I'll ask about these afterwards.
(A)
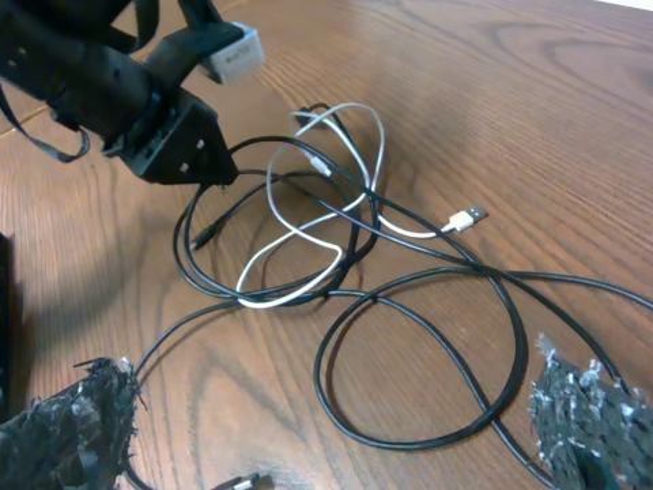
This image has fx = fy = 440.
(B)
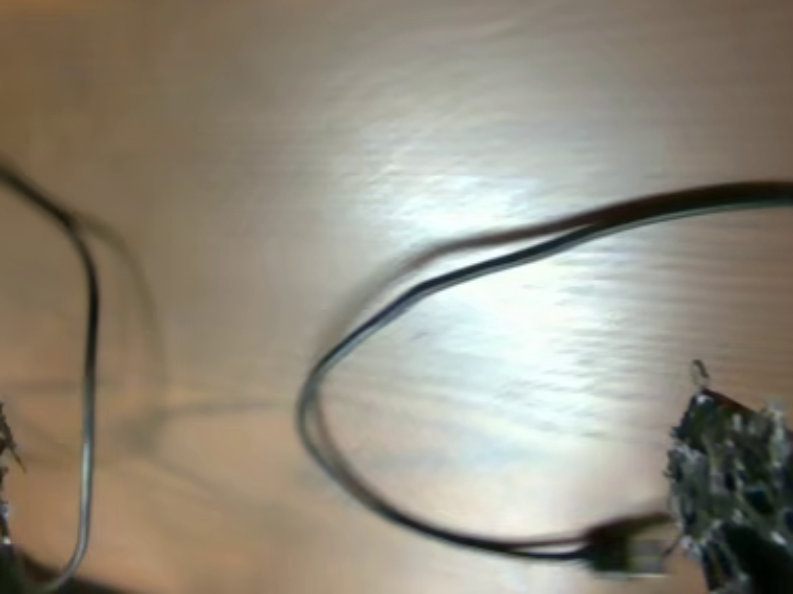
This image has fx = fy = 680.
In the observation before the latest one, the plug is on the left.
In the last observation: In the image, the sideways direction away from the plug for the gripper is left.
